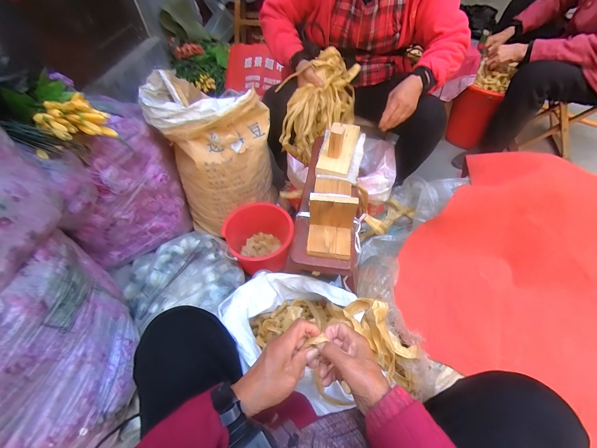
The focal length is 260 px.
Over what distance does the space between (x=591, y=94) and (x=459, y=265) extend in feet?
2.59

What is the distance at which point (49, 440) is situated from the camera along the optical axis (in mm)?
433

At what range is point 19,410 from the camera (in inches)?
15.65

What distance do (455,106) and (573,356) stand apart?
1.06 m

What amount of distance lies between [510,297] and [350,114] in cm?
79.4

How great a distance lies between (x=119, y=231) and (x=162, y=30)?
58.76 inches

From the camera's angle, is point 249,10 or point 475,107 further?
point 249,10

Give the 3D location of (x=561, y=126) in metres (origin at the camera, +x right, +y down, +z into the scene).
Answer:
(1.149, -0.426, 1.137)

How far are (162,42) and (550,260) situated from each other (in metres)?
2.15

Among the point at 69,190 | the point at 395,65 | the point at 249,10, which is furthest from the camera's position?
the point at 249,10

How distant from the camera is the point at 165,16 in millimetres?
1377

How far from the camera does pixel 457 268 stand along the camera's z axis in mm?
806

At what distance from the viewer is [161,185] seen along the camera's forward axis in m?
0.76

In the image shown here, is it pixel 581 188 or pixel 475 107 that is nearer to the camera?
pixel 581 188

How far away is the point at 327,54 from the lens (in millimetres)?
806

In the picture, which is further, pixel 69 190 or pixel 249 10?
pixel 249 10

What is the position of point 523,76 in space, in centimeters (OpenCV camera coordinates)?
(80.3, -52.8, 93.2)

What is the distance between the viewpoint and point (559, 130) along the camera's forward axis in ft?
3.87

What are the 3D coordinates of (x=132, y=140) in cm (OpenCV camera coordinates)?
(-44.1, -22.3, 69.3)

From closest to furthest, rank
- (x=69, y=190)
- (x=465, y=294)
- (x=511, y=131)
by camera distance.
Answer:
(x=69, y=190) → (x=465, y=294) → (x=511, y=131)

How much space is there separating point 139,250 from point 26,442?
445 mm

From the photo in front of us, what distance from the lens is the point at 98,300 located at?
0.53 m

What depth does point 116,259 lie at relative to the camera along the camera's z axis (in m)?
0.73
